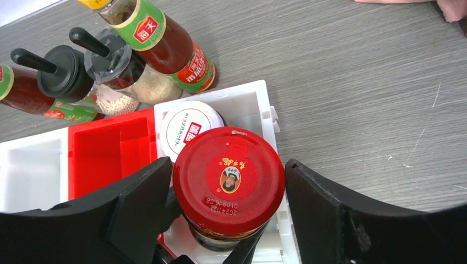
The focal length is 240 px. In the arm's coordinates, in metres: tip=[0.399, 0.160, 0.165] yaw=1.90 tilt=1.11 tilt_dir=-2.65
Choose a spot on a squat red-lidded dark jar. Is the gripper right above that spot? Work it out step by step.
Squat red-lidded dark jar: at (229, 177)
Going straight down, the gripper lands at: (225, 163)
Gap right in the picture: about 0.007 m
Gap up in the picture: about -0.009 m
Picture right, in the arm's axes = (cos(yaw), sin(yaw)) = (cos(1.90), sin(1.90)) = (-0.323, 0.946)
Picture up, in the arm's axes = (-sin(yaw), cos(yaw)) = (-0.946, -0.323)
Move = gap right * picture right + gap up * picture up = 0.007 * (-0.323, 0.946) + (-0.009) * (-0.946, -0.323) = (0.006, 0.010) m
Goal = tip + move = (0.399, 0.160) + (0.006, 0.010) = (0.405, 0.170) m
Distance to move = sqrt(0.006^2 + 0.010^2) = 0.012 m
Lined up (within 0.02 m)? 0.012 < 0.02, so yes
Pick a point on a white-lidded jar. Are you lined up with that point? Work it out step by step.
White-lidded jar: at (191, 117)
Going straight down, the gripper lands at: (225, 163)
Gap right in the picture: about -0.048 m
Gap up in the picture: about 0.047 m
Picture right, in the arm's axes = (cos(yaw), sin(yaw)) = (cos(1.90), sin(1.90)) = (-0.323, 0.946)
Picture up, in the arm's axes = (-sin(yaw), cos(yaw)) = (-0.946, -0.323)
Move = gap right * picture right + gap up * picture up = -0.048 * (-0.323, 0.946) + 0.047 * (-0.946, -0.323) = (-0.029, -0.061) m
Goal = tip + move = (0.399, 0.160) + (-0.029, -0.061) = (0.370, 0.099) m
Distance to move = sqrt((-0.029)^2 + (-0.061)^2) = 0.068 m
Lined up (within 0.02 m)? 0.068 >= 0.02, so no
